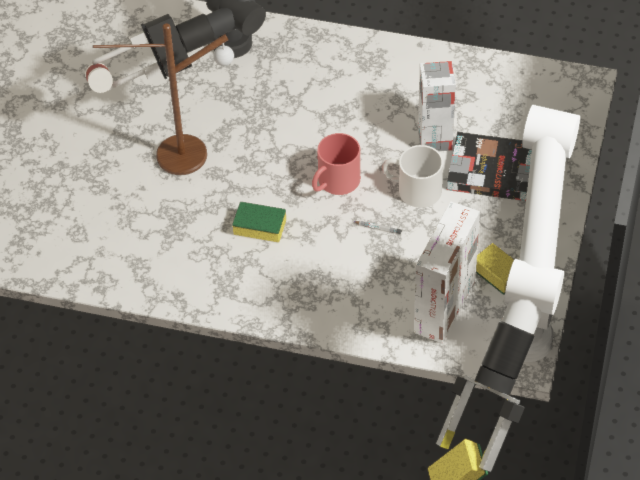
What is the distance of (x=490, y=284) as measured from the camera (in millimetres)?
3792

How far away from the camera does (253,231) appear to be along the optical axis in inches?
151.78

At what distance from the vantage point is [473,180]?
3918 mm

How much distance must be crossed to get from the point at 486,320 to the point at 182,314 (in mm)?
582

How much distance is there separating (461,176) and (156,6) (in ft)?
2.688

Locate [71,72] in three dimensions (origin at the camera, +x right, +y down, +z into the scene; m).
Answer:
(-0.526, -0.355, 4.156)

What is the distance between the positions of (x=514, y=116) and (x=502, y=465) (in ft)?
2.928

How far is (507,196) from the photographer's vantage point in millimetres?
3917

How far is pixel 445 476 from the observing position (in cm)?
313.2

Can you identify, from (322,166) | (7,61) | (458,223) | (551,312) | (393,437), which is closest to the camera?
(551,312)

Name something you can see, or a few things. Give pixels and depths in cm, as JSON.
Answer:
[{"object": "box", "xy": [436, 105], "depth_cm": 388.7}, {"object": "book", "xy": [489, 166], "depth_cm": 393.9}]

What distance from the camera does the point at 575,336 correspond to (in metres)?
4.714

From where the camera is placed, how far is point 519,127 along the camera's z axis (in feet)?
13.239

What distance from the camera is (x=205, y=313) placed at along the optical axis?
3767mm

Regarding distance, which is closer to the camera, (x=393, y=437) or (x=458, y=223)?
(x=458, y=223)

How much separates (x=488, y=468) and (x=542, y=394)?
0.582m

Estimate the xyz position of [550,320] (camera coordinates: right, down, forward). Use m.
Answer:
(0.426, 0.149, 3.629)

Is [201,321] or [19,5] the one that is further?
[19,5]
